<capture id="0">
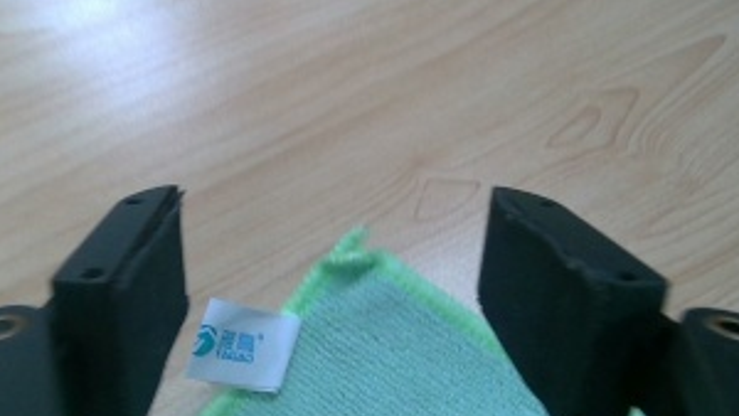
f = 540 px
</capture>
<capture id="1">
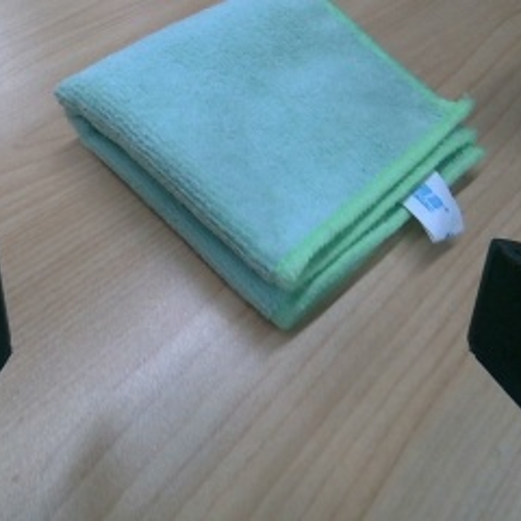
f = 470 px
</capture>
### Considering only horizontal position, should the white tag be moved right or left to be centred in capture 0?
right

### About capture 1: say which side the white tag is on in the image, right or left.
right

